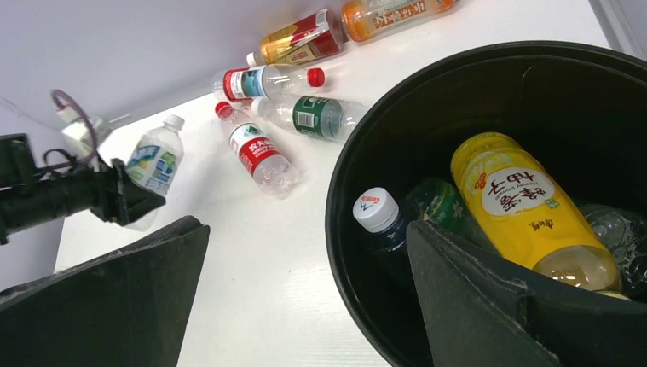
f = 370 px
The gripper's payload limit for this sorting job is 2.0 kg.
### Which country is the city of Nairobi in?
Nairobi is in Kenya.

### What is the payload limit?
2.0 kg

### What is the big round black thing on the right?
It is an open black bin with bottles inside.

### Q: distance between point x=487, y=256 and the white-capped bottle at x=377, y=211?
17.7 centimetres.

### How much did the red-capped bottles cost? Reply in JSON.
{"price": null, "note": "can't tell from the photo"}

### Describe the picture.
Several plastic drink bottles lie on a white surface beside a black bin holding more bottles, while a black robot gripper at the left holds another bottle.

